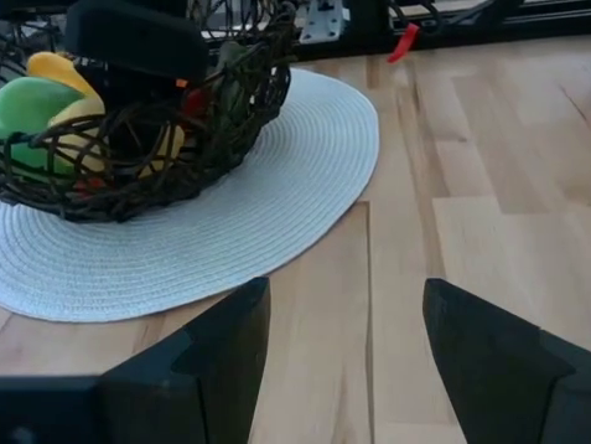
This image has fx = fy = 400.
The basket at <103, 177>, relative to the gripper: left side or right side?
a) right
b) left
b
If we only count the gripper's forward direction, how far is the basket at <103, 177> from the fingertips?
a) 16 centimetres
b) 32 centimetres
a
